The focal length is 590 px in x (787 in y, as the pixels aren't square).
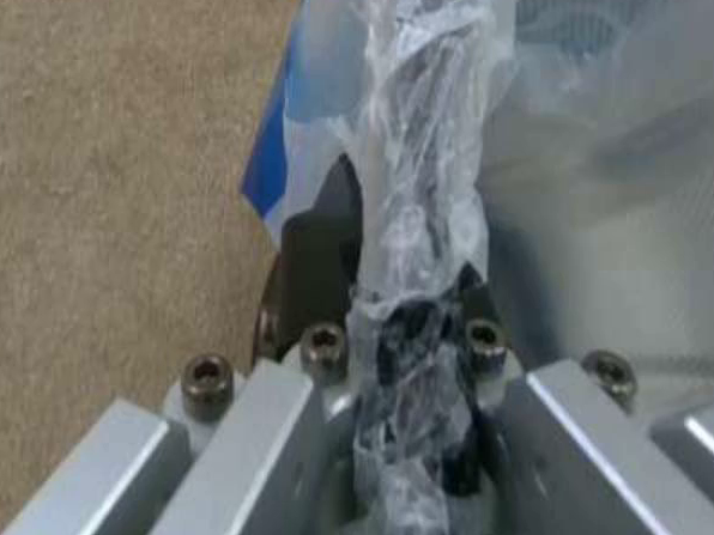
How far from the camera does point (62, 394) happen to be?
334 millimetres

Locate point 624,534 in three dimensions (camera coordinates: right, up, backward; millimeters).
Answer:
(32, -24, -74)

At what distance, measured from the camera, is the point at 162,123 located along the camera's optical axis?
0.387m

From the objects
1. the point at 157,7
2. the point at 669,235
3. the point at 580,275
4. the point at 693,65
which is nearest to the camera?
the point at 693,65

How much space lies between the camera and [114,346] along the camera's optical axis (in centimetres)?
35.0

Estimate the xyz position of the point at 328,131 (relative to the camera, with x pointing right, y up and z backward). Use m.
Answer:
(-0.007, 0.026, -0.144)

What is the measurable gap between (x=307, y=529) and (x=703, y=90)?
0.188 metres

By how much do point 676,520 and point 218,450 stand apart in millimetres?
55

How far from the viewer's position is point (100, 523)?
7.0 centimetres

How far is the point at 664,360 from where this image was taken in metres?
0.246

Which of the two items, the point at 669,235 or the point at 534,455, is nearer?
the point at 534,455

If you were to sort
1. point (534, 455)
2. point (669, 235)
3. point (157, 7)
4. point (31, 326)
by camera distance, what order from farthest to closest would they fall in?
point (157, 7)
point (31, 326)
point (669, 235)
point (534, 455)

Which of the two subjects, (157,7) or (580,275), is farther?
(157,7)

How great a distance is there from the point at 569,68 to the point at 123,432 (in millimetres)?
193

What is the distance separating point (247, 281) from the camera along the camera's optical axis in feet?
1.279

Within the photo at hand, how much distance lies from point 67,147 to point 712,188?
0.347 meters

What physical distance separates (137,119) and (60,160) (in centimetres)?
5.4

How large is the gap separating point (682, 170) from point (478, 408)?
0.540 feet

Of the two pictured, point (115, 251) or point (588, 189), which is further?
point (115, 251)

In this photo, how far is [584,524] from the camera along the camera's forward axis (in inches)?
3.23

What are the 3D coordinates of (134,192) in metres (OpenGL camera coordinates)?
(-0.147, 0.037, -0.371)

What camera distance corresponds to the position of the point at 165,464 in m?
0.082

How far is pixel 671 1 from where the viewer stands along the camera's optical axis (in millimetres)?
196
